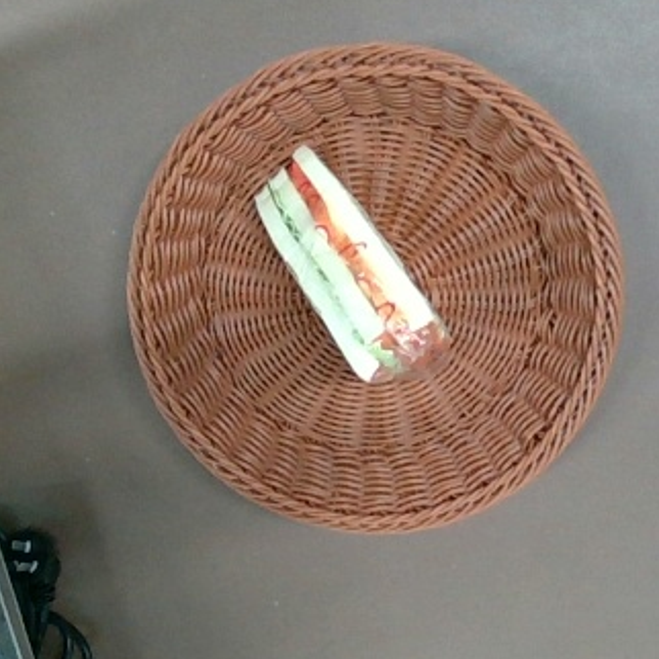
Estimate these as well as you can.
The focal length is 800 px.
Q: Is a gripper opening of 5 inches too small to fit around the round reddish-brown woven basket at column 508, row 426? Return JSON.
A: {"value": true}
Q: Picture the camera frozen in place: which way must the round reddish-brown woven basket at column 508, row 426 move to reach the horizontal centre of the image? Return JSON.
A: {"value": "left"}
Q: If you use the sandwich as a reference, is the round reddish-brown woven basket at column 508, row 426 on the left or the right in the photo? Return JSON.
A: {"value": "right"}
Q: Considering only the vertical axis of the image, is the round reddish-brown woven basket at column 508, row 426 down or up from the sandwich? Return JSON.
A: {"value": "down"}
